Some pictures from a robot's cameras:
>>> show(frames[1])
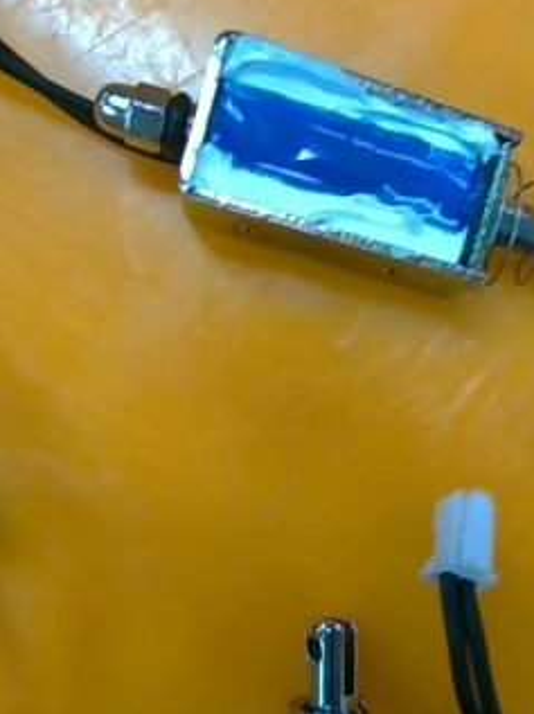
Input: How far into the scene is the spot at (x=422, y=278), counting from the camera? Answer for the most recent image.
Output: 3.6 inches
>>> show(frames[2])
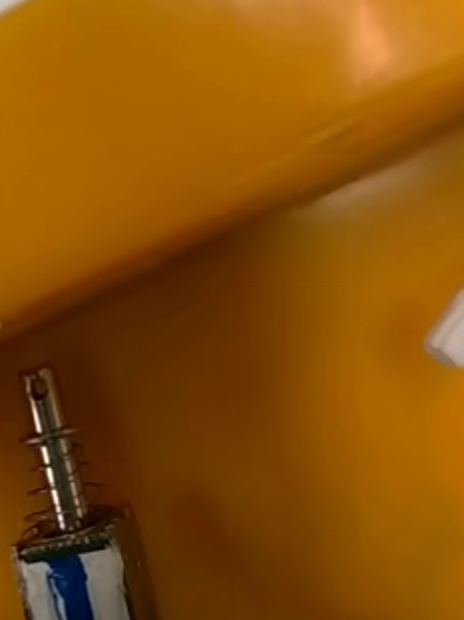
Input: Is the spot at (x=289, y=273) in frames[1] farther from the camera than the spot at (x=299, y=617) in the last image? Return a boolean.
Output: false
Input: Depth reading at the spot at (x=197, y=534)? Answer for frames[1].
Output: 3.9 inches
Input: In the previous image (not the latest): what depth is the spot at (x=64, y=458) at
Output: 3.9 inches
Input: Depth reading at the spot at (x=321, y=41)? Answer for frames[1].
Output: 3.9 inches
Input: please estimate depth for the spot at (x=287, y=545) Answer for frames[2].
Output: 4.6 inches
